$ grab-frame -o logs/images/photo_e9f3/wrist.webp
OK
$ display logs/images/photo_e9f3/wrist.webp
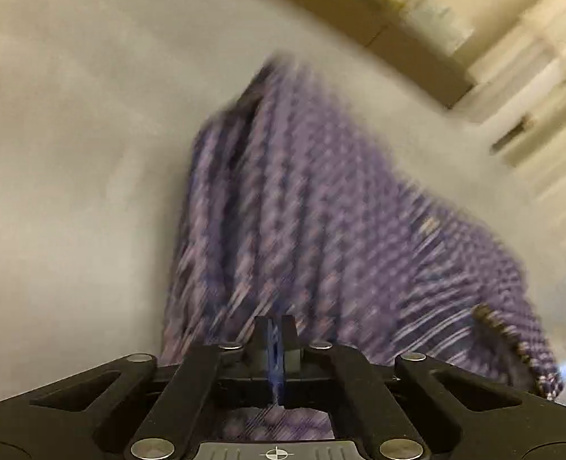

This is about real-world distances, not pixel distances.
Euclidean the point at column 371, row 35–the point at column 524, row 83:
0.83 m
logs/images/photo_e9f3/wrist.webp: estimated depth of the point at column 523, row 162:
1.97 m
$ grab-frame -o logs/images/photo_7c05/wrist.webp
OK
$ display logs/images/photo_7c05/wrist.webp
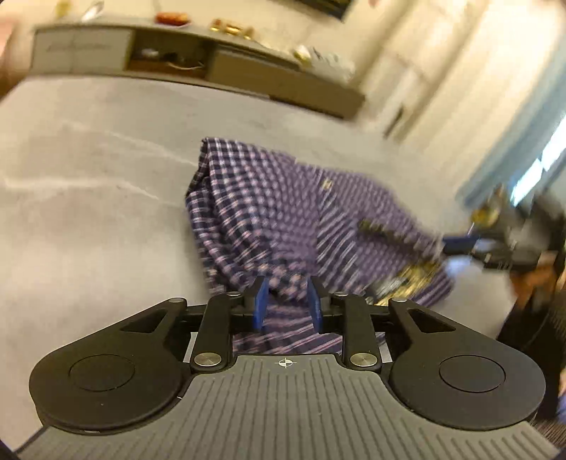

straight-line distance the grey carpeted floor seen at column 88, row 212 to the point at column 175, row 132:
0.18 m
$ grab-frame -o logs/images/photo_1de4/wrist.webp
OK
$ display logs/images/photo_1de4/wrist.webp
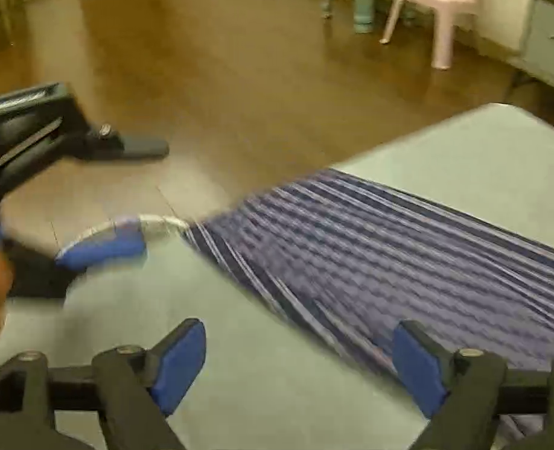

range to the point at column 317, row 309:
0.31 m
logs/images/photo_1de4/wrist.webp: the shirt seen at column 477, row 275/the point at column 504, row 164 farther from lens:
The point at column 504, row 164
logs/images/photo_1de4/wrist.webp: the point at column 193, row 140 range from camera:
1.43 m
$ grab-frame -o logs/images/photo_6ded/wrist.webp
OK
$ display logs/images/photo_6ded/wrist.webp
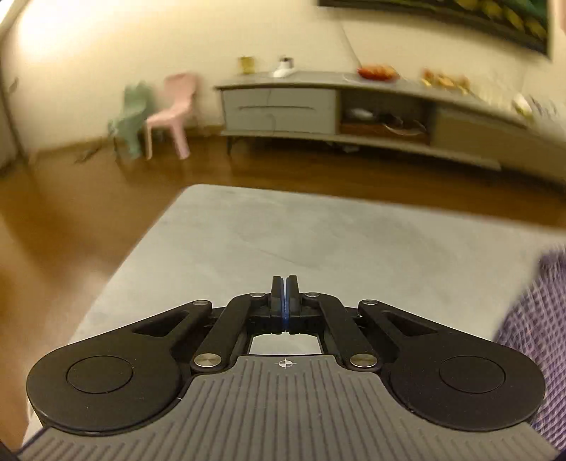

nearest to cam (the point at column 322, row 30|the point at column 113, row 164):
The point at column 322, row 30
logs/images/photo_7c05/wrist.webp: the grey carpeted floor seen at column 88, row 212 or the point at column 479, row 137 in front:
The grey carpeted floor seen at column 88, row 212
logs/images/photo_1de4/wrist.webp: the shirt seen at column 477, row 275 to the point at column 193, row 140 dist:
1.23 m
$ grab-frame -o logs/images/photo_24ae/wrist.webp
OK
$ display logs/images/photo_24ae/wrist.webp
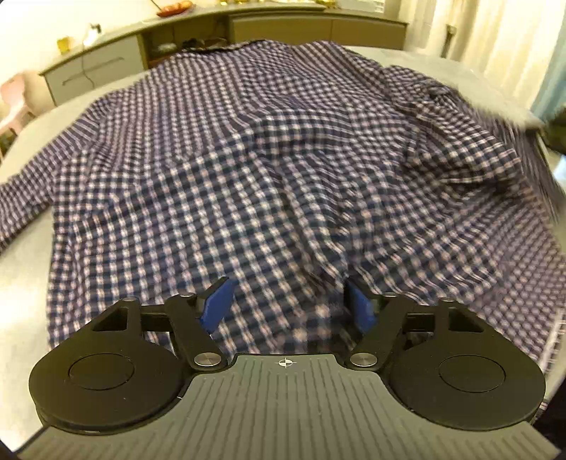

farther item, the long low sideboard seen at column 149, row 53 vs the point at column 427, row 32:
The point at column 427, row 32
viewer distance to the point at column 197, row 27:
1.17 m
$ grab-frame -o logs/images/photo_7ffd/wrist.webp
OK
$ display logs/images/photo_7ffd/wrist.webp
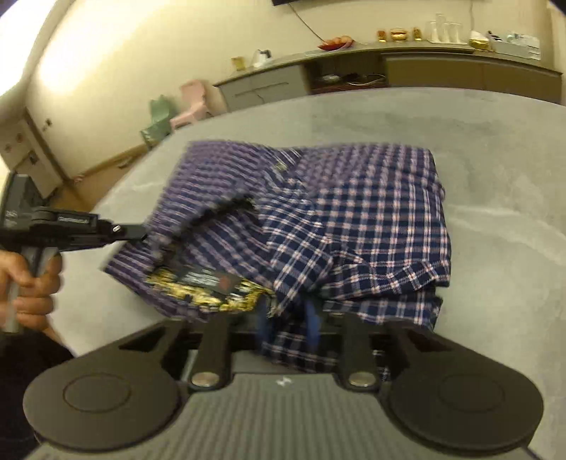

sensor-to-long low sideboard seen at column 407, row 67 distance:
1.15 m
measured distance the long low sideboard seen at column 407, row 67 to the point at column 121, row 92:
2.79 m
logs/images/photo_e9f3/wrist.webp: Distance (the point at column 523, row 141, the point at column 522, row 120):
0.13 m
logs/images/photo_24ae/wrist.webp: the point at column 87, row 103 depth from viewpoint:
0.38 m
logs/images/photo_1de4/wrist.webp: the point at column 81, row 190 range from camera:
1.28 m
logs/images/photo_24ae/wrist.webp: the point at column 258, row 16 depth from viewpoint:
1.11 m
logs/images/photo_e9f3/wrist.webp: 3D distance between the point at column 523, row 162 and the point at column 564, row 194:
0.31 m
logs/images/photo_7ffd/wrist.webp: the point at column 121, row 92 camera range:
2.14 m
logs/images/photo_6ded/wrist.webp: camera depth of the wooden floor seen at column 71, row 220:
1.20 m
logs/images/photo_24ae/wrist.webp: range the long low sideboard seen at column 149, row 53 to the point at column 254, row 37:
0.62 m
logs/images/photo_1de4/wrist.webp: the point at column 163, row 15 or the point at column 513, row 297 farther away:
The point at column 163, row 15
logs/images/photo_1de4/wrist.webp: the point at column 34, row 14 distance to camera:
2.88 m
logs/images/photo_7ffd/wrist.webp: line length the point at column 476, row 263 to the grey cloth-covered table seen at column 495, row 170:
0.17 m
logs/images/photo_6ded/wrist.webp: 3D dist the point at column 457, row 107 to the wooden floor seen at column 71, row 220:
2.20 m
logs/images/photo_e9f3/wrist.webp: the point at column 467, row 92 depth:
1.92 m
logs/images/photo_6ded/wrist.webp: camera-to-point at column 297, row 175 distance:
1.31 m
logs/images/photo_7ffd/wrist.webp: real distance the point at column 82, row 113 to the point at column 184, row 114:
2.03 m
